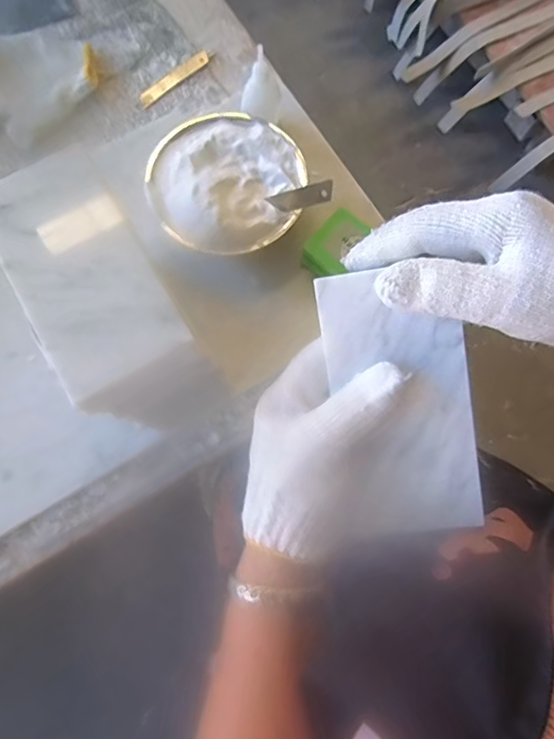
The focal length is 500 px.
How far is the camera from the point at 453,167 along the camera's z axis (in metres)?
1.590

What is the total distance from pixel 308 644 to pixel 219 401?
235 mm

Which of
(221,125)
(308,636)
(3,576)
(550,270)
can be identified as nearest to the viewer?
(550,270)

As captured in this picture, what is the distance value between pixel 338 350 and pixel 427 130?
60.67 inches

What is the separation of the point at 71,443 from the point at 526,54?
162.7cm

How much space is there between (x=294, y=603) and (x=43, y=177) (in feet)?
0.981

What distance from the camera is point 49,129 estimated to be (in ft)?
1.675

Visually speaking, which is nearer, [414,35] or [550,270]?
[550,270]

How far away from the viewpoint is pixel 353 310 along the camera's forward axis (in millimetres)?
278

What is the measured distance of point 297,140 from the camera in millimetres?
539

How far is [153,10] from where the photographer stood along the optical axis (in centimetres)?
58.2

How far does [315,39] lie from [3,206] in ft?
5.187

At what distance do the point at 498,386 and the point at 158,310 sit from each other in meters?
0.203

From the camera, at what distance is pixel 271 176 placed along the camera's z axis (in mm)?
475

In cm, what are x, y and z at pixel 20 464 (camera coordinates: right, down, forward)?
(-22.9, 8.5, 44.6)

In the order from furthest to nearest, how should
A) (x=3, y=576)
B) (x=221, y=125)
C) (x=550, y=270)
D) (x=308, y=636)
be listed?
(x=221, y=125) > (x=3, y=576) > (x=308, y=636) > (x=550, y=270)

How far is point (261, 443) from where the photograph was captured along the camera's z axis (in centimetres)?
28.7

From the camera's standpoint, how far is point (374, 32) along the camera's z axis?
5.006ft

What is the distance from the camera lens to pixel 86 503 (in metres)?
0.444

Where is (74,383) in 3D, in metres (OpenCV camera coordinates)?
(-0.114, 0.008, 0.281)

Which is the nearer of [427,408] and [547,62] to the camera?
[427,408]

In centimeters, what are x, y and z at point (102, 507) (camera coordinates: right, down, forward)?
(-15.6, 12.3, 44.8)
